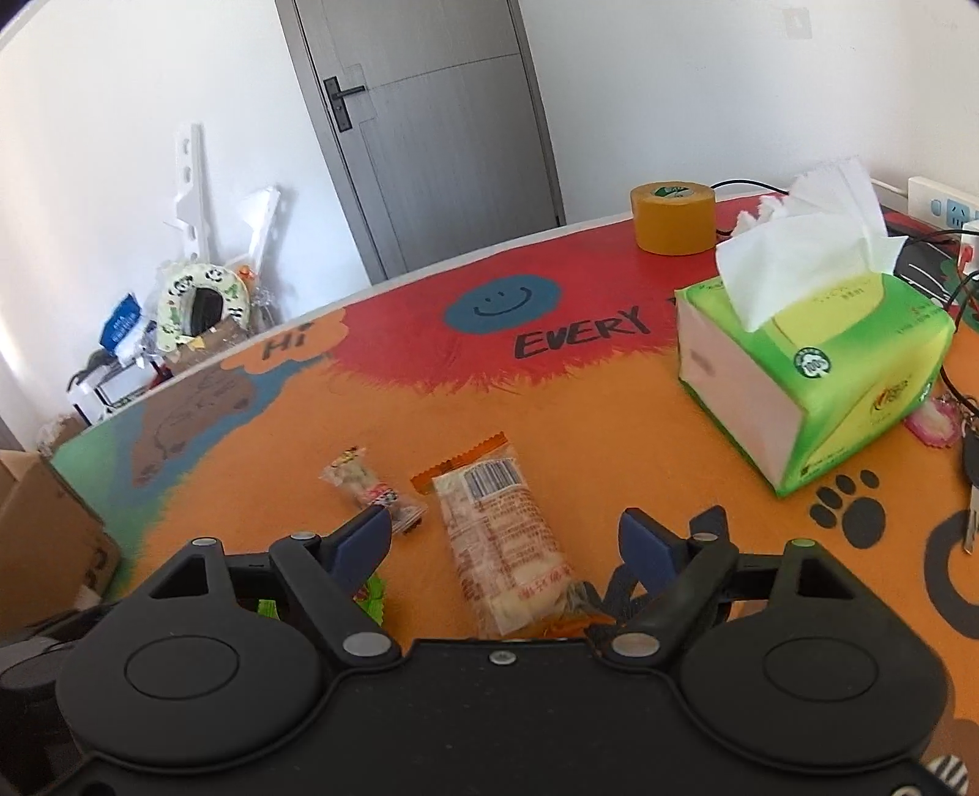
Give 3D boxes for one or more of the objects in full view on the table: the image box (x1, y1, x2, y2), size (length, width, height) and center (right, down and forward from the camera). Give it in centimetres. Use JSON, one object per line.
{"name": "packaged bread snack", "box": [321, 447, 426, 533], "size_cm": [6.0, 2.6, 2.0], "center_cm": [-5.7, 4.7, 22.1]}

